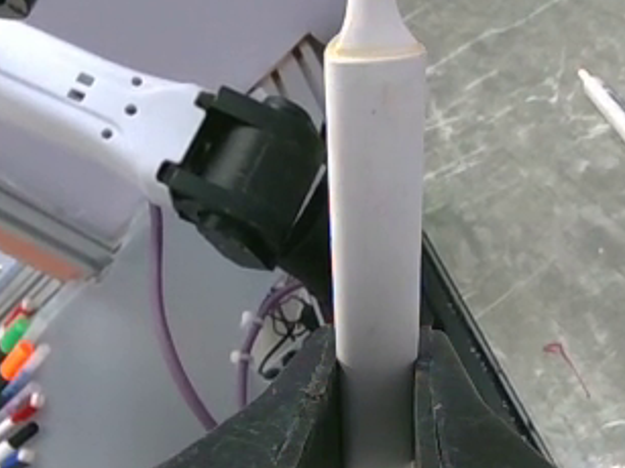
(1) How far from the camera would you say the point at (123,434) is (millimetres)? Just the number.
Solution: 649
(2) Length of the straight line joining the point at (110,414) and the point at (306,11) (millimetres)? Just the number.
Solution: 394
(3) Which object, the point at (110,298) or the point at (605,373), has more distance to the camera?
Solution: point at (110,298)
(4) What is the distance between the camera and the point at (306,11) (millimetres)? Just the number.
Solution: 746
